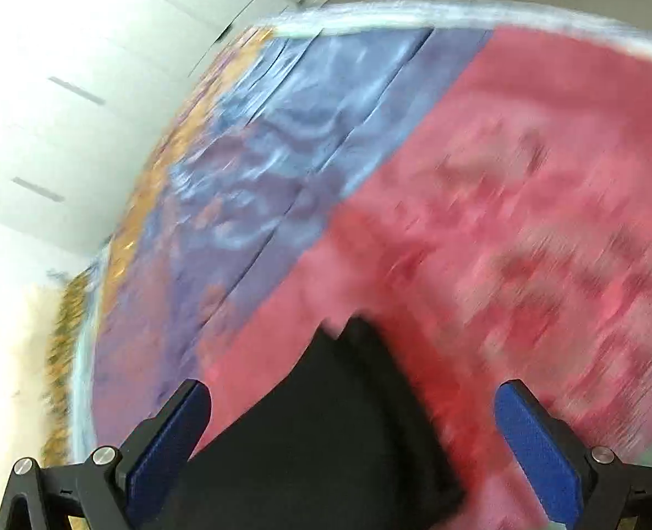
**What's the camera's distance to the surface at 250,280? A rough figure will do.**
294 mm

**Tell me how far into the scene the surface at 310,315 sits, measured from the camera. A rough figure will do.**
220 mm

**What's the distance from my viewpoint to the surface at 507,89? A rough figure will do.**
164 mm

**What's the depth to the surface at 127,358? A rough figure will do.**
608 mm

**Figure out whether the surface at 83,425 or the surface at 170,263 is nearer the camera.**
The surface at 170,263

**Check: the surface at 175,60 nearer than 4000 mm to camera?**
Yes

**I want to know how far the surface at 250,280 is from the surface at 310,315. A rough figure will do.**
95 mm

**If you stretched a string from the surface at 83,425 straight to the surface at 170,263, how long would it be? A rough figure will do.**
843 mm

